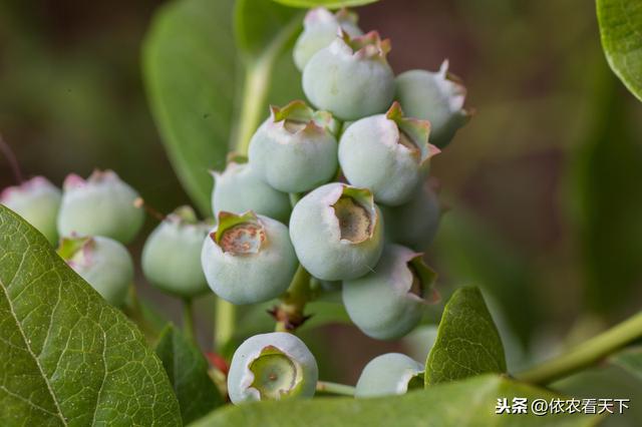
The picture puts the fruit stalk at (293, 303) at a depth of 16.7 cm.
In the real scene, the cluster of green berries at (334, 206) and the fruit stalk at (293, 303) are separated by 2.1 cm, point to point.
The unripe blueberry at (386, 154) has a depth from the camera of 15.4 cm.
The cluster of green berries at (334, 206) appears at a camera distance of 15.2 cm.
